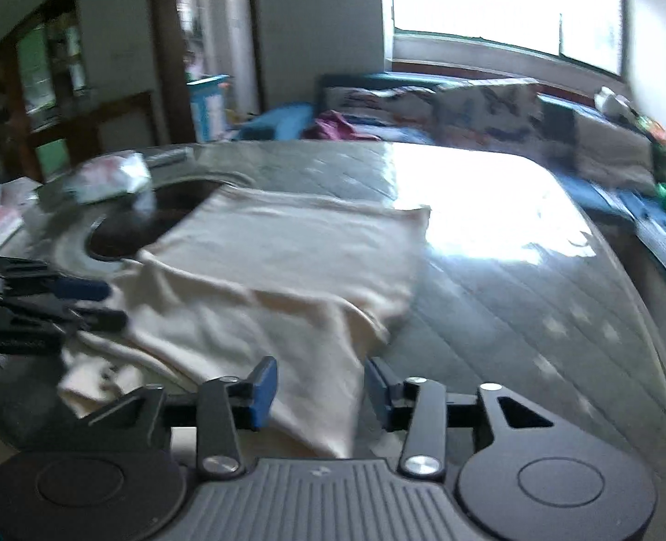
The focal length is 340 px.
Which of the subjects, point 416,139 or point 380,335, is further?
point 416,139

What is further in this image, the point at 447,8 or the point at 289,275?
the point at 447,8

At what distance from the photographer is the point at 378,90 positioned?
175.2 centimetres

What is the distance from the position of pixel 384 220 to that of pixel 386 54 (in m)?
1.889

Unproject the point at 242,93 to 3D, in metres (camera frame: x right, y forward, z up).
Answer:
(-1.118, 3.847, 2.251)

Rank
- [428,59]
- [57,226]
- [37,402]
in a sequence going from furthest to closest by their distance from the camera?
[428,59] → [57,226] → [37,402]

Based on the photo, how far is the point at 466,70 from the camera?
188.1 centimetres

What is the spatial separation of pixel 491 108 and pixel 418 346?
1.775 meters

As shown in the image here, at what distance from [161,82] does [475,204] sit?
247.8 centimetres

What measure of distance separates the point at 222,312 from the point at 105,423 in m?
0.183

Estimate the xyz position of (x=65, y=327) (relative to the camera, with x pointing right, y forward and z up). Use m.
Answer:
(-0.175, 0.173, -0.036)

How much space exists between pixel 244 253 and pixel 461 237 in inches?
8.84

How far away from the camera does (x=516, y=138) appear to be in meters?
1.555

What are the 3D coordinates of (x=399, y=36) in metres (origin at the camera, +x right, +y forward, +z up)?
(0.507, 2.086, 1.735)

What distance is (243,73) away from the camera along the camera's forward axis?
3736 millimetres

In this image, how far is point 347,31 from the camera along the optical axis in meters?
1.661

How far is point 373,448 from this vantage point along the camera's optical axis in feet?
0.567

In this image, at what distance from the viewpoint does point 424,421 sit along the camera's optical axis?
0.250 ft

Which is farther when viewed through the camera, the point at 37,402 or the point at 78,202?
the point at 78,202

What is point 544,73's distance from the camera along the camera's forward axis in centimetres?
193.2

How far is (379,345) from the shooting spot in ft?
0.769

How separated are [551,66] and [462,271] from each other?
2.711m

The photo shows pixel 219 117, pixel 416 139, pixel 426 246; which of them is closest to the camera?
pixel 426 246
